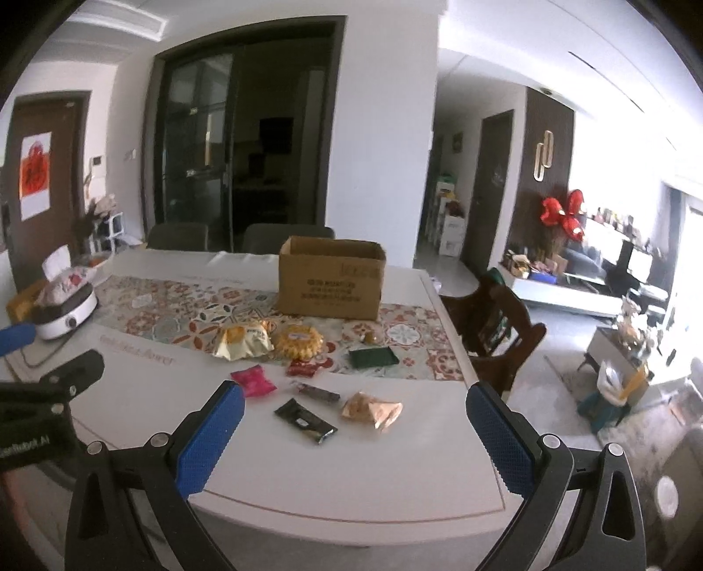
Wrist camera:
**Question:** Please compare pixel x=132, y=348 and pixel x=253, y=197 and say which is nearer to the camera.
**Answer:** Pixel x=132, y=348.

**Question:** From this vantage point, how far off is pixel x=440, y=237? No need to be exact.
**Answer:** 3.7 metres.

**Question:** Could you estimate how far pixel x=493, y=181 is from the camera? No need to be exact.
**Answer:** 2.7 metres.

